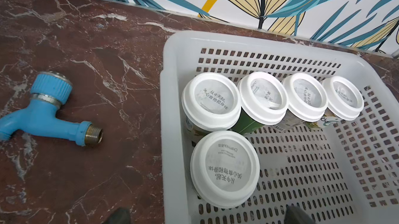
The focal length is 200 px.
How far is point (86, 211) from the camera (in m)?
0.215
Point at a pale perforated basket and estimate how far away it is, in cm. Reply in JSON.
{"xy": [169, 140], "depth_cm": 17.1}
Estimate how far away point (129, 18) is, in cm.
37.3
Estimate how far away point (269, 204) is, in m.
0.272
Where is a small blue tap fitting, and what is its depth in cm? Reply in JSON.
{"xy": [43, 113], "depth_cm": 22.7}
